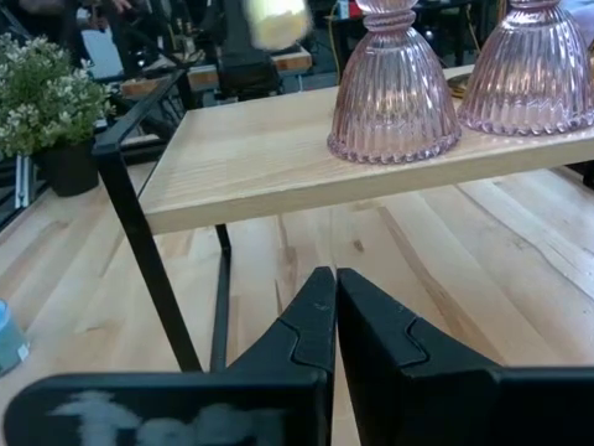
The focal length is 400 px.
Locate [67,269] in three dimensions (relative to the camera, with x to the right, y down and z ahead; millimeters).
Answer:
(-244, 49, 432)

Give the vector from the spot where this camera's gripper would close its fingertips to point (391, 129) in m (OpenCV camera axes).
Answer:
(0.031, -0.061, 0.076)

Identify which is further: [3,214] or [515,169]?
[3,214]

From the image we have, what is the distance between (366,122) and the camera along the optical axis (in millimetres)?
189

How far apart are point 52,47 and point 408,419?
64.3 centimetres

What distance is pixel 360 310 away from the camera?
8.1 centimetres

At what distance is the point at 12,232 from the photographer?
532 millimetres

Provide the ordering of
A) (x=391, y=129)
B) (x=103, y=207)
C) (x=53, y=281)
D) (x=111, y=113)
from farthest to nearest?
(x=111, y=113), (x=103, y=207), (x=53, y=281), (x=391, y=129)

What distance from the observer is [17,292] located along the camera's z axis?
15.92 inches

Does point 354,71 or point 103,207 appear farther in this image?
point 103,207

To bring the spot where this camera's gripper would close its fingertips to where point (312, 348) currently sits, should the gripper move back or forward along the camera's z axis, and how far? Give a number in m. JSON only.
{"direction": "back", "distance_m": 0.044}

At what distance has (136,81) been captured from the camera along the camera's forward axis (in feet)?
5.165

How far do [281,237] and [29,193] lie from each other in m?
0.437

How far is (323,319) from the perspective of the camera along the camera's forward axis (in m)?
0.076

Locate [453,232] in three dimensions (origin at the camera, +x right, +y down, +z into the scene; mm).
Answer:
(153, 9, 391)

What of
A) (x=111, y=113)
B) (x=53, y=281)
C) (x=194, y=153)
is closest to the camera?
(x=194, y=153)

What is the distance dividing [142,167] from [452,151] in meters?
0.595

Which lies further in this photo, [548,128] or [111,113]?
[111,113]

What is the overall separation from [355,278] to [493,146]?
130 millimetres

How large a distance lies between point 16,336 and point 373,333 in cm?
34.8

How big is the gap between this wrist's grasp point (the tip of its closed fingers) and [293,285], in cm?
25.0

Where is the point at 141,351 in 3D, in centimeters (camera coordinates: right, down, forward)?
(-11.9, 9.8, 31.2)

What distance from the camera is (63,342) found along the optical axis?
33.3 centimetres

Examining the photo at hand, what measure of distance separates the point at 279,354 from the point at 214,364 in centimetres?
24.7

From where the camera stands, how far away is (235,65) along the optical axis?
2.098ft

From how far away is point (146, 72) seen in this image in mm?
1663

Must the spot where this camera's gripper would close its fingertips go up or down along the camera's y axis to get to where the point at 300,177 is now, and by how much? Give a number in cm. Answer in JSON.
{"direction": "up", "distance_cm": 3.9}
